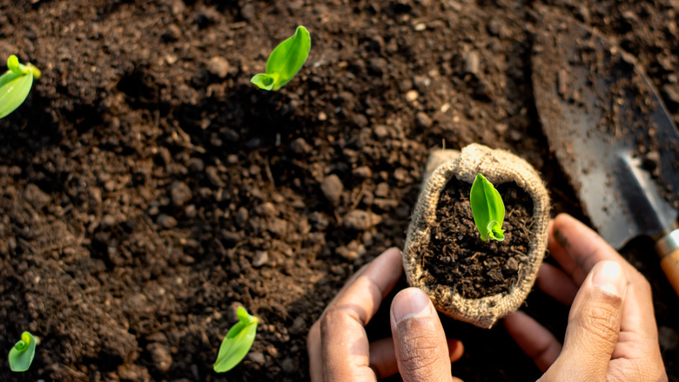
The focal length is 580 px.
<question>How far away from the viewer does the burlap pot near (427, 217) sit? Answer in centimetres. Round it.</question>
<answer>It's about 29 centimeters away.</answer>
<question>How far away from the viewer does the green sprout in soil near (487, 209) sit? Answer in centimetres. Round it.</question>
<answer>It's about 26 centimeters away.</answer>
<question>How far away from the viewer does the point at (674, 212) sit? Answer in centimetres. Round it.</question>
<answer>It's about 35 centimeters away.</answer>
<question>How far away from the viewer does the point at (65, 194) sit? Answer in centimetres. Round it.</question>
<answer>It's about 34 centimeters away.</answer>
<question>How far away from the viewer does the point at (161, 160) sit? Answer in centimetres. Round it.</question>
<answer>It's about 35 centimeters away.</answer>
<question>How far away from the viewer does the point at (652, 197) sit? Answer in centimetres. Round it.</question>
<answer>It's about 35 centimeters away.</answer>
